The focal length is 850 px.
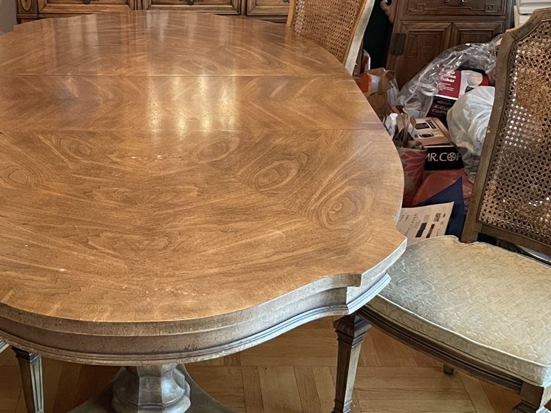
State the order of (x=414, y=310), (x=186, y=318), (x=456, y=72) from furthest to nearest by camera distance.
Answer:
(x=456, y=72) > (x=414, y=310) > (x=186, y=318)

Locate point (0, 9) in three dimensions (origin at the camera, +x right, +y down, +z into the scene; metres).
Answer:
(-1.26, -0.90, 3.84)

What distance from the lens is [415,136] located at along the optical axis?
284cm

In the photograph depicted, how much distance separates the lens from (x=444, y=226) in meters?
2.49

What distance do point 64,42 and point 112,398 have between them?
1.13m

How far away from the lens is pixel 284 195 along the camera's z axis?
5.07ft

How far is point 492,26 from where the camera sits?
3.42m

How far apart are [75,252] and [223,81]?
3.21 ft

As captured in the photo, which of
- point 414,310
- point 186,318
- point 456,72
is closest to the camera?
point 186,318

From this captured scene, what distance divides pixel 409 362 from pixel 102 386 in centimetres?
84

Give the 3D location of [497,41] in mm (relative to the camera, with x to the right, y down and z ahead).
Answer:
(798, -594, 3213)

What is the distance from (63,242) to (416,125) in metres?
1.79

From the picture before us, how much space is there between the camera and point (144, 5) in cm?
346

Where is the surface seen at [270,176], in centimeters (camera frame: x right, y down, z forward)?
(-1, -6, 162)

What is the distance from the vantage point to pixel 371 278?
1.35 meters

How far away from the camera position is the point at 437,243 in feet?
6.59

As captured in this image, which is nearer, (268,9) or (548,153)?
(548,153)

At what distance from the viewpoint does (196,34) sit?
2658 mm

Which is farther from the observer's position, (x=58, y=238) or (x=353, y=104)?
(x=353, y=104)

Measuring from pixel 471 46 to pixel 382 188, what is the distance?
1.74 meters

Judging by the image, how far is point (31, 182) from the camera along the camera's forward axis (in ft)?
5.08

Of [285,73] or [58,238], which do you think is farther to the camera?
[285,73]

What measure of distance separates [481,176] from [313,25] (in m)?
0.98
